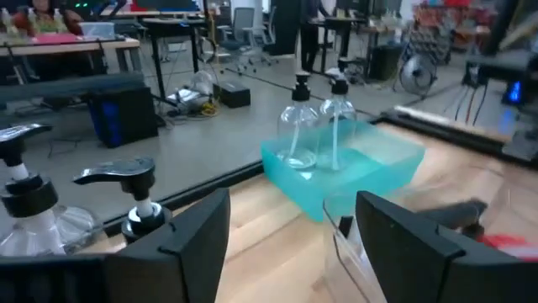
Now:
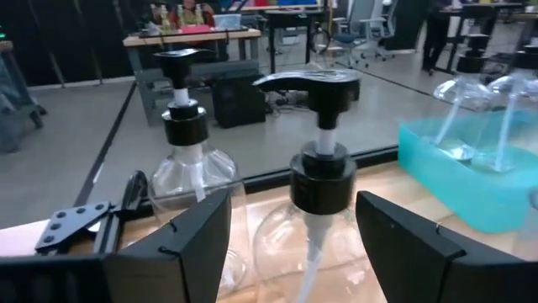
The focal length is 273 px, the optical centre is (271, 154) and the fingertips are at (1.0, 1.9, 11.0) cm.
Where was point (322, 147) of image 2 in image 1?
[141, 212]
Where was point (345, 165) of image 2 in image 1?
[164, 217]
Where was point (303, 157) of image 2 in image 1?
[130, 221]
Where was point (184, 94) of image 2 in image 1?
[22, 169]
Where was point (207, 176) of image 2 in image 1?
[63, 234]
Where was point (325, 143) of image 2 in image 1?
[143, 208]
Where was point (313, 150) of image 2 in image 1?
[137, 214]
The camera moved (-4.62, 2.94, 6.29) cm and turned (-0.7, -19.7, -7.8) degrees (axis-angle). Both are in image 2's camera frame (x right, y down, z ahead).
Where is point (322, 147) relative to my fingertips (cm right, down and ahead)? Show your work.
Same point in image 1: (141, 212)
Lens distortion: small
With the camera's turn undone = (141, 212) rotated by (0.7, 19.7, 7.8) degrees = (238, 193)
Disparity in x = 238 - 322 = -84 px
Pixels from centre = 238 - 271 = -33 px
Depth = (focal length × move right - pixels from centre × move ahead) / disparity = (273 × (-4.62) - (-33) × 6.29) / (-84) = (-1261.26 - (-207.57)) / (-84) = -1053.69 / (-84) = 12.5 cm
Right of the camera = (x - centre x) × depth / focal length = (322 - 271) × 12.5 / 273 = 2.3 cm
Down from the camera = (y - centre y) × depth / focal length = (147 - 154) × 12.5 / 273 = -0.3 cm
From the fingertips = (right, down, depth) - fingertips = (2.3, -0.3, 12.5) - (1.0, 1.9, 11.0) = (1.3, -2.2, 1.5) cm
Would the fingertips close on that exact spot? no
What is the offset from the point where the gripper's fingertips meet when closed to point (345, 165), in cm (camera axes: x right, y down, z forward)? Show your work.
Same point in image 1: (164, 217)
Lens distortion: small
With the camera's turn undone = (164, 217) rotated by (0.7, 19.7, 7.8) degrees = (256, 201)
Disparity in x = 256 - 345 = -89 px
Pixels from centre = 256 - 271 = -15 px
Depth = (focal length × move right - pixels from centre × move ahead) / disparity = (273 × (-4.62) - (-15) × 6.29) / (-89) = (-1261.26 - (-94.35)) / (-89) = -1166.91 / (-89) = 13.1 cm
Right of the camera = (x - centre x) × depth / focal length = (345 - 271) × 13.1 / 273 = 3.6 cm
Down from the camera = (y - centre y) × depth / focal length = (165 - 154) × 13.1 / 273 = 0.5 cm
From the fingertips = (right, down, depth) - fingertips = (3.6, 0.5, 13.1) - (1.0, 1.9, 11.0) = (2.6, -1.4, 2.1) cm
Would the fingertips close on that exact spot? no
